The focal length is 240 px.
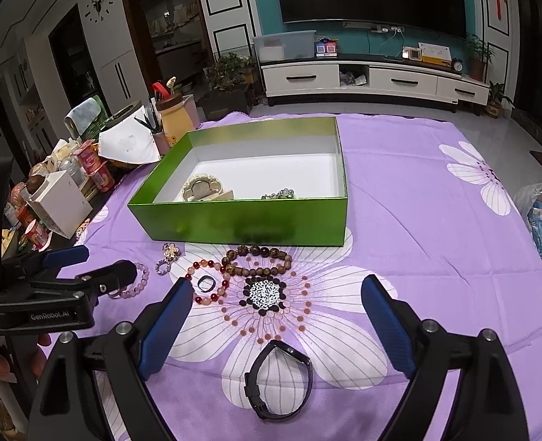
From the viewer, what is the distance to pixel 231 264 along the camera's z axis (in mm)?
262

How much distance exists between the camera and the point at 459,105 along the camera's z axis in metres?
1.445

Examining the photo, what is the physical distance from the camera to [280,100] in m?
1.774

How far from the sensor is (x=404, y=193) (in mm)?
301

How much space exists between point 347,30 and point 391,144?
181.9cm

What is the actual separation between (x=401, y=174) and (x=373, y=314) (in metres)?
0.307

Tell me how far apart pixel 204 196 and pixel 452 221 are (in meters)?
0.373

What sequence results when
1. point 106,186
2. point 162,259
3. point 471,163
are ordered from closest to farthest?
point 162,259
point 471,163
point 106,186

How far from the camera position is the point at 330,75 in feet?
4.945

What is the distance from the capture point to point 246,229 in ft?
0.869

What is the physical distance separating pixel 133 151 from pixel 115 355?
528mm

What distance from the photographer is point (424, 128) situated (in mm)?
427

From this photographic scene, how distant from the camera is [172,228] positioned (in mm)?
289

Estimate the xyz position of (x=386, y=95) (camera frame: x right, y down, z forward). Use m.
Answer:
(0.928, -1.005, 1.529)

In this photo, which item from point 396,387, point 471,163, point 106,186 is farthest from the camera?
point 106,186

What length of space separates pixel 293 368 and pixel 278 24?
223.0 cm

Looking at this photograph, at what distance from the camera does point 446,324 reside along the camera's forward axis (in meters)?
0.169

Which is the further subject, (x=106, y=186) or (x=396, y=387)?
(x=106, y=186)

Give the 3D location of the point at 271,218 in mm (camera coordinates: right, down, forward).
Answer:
(0, -2, 245)

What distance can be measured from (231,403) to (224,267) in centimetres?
15.2

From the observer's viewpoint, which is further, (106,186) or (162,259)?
(106,186)

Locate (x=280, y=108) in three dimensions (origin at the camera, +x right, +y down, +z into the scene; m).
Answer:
(0.075, -0.906, 1.752)
